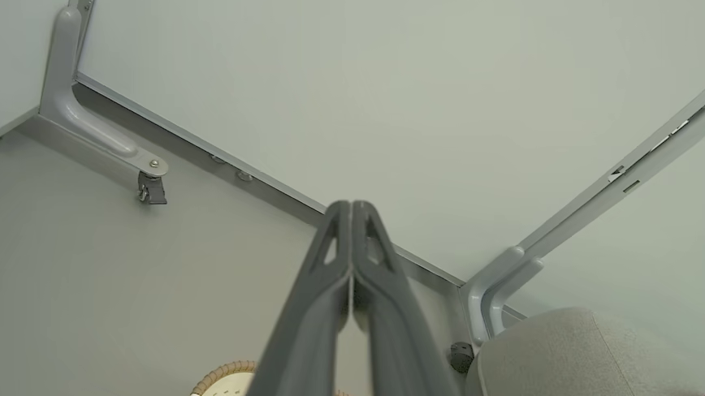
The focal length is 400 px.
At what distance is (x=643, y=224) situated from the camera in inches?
33.49

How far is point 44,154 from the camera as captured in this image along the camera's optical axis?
629 mm

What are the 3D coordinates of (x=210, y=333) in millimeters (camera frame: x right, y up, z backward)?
(-213, -205, -592)

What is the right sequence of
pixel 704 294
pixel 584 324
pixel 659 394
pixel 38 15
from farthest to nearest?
pixel 704 294 → pixel 584 324 → pixel 659 394 → pixel 38 15

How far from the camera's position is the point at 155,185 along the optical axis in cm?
65.4

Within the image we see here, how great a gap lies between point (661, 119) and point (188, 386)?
887 mm

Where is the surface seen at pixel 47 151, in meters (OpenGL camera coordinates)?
(-0.511, 0.078, -0.637)

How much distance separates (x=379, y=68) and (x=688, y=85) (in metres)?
0.527

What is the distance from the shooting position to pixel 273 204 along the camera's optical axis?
2.871ft

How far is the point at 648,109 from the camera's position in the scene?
0.705 m

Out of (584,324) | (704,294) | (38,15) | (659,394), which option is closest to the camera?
(38,15)

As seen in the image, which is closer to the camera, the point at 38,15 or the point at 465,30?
the point at 38,15

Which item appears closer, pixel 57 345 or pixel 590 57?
pixel 57 345

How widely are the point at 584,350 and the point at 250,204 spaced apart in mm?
642

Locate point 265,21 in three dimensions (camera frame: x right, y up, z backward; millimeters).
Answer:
(-138, 284, -630)

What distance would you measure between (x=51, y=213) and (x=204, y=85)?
0.317m

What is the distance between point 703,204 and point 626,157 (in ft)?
0.744

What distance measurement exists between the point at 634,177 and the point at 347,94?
58.7 centimetres

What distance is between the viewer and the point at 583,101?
2.290ft

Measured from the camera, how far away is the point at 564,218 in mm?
849

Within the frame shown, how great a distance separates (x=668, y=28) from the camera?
0.622m

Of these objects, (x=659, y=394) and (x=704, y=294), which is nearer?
(x=659, y=394)

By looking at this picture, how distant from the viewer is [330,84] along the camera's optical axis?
0.690 m
